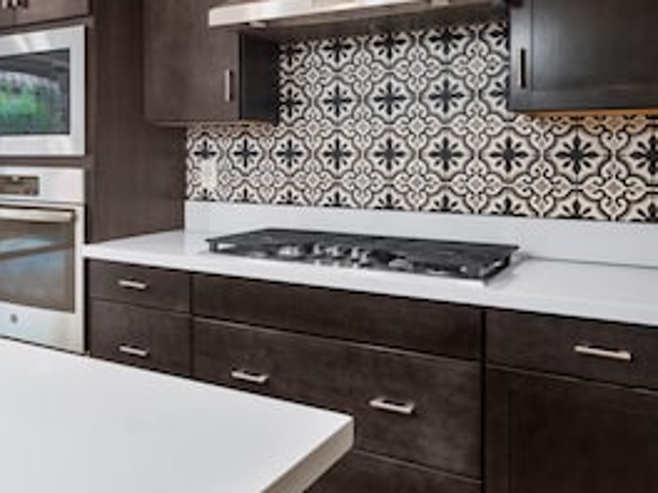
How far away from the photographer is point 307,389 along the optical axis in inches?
89.0

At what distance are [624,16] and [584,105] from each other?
0.81ft

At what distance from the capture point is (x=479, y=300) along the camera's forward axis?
6.56ft

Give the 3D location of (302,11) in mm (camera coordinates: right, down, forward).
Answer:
(-89, -739, 2288)

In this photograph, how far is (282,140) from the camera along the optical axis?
293 cm

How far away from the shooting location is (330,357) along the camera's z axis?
2.22 metres

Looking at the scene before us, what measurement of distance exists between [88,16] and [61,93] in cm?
30

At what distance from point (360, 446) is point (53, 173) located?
4.74 ft

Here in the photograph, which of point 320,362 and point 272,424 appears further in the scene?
point 320,362

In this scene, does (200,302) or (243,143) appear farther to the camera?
(243,143)

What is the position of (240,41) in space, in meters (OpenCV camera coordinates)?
(-0.33, -0.75, 2.63)

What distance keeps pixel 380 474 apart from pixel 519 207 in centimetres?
96

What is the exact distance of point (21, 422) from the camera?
0.91m

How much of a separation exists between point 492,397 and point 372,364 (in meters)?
0.32

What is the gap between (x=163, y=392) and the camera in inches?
42.0

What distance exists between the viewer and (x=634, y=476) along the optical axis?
1.93 meters

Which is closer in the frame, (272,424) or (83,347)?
(272,424)

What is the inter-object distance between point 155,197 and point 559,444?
1.71 meters

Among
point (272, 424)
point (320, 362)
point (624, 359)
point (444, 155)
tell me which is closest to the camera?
point (272, 424)

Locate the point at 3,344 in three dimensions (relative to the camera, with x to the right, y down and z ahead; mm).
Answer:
(-577, 176, 1245)

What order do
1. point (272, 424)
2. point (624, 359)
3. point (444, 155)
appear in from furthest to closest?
point (444, 155)
point (624, 359)
point (272, 424)

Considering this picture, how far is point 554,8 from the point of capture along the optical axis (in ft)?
7.05

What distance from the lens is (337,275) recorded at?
7.11ft
